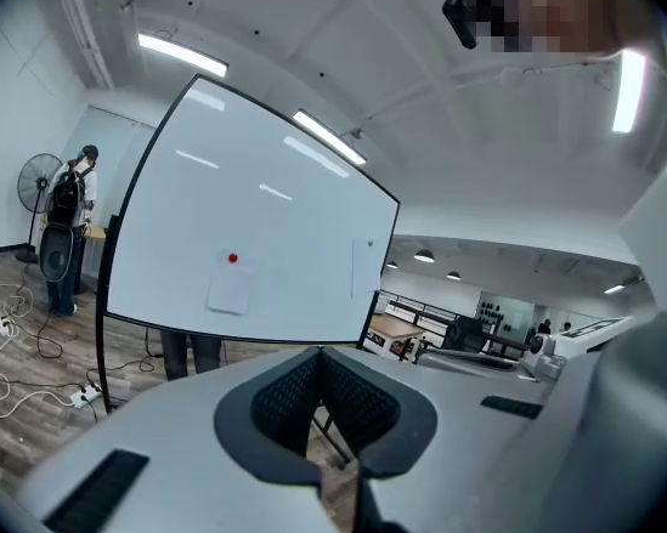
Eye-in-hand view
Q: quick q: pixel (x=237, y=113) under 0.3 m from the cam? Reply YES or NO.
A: NO
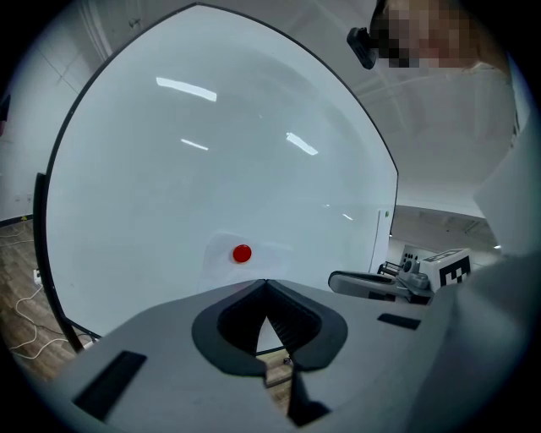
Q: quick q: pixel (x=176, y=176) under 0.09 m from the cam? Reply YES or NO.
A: NO
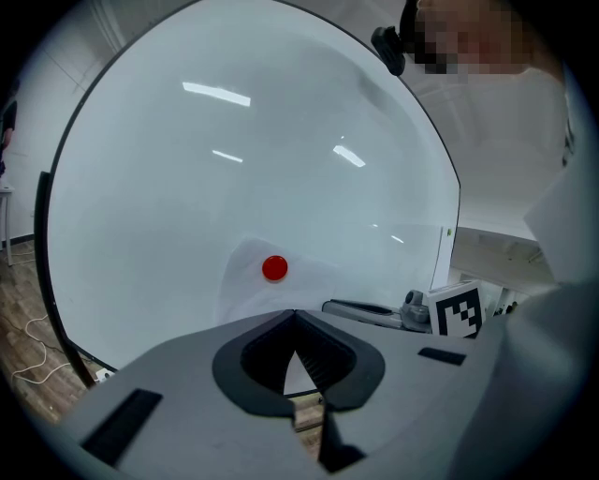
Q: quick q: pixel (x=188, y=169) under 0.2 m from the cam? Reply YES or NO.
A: YES
